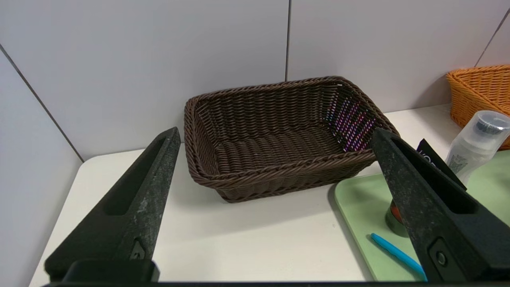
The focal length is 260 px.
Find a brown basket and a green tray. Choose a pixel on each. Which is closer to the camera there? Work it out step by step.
Brown basket: at (279, 136), depth: about 49.8 cm
Green tray: at (361, 192), depth: about 40.4 cm
Depths: 40.4 < 49.8
Closer to the camera: green tray
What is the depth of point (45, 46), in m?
0.35
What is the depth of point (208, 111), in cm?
45.1
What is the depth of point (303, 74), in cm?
46.1
